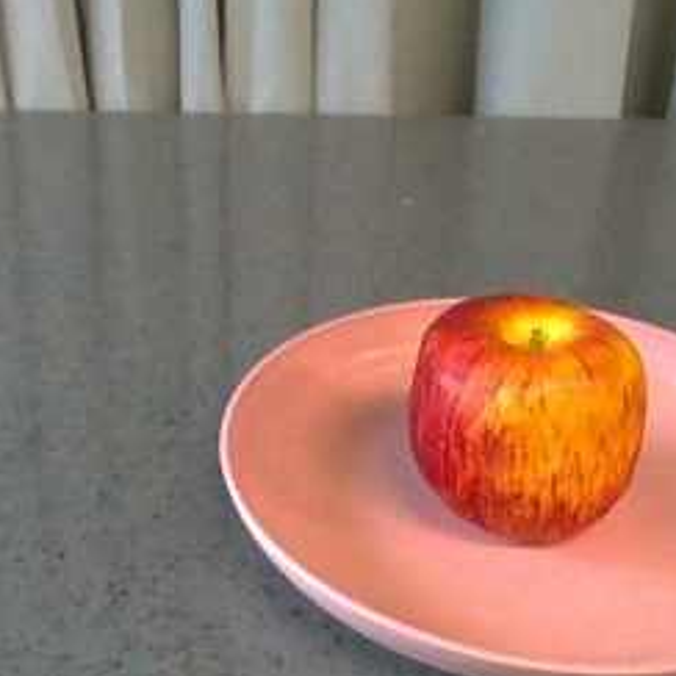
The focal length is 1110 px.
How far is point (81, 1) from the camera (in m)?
0.711
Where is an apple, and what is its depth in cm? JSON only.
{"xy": [525, 380], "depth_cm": 30.8}
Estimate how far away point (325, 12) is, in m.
0.700
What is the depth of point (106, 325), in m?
0.475
